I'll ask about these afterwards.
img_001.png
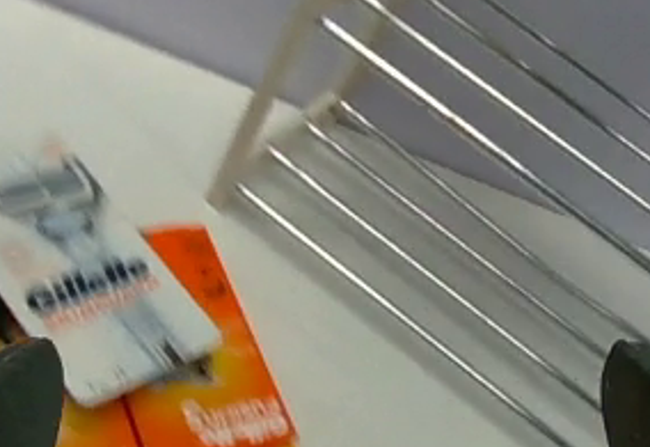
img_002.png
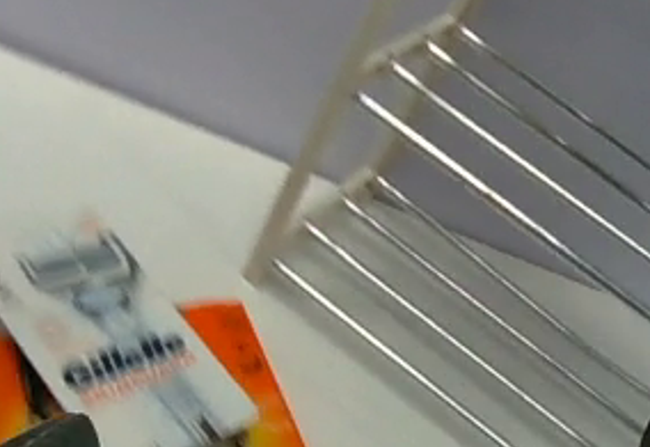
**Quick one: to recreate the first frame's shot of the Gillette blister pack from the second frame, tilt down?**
yes

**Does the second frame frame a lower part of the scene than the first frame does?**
no

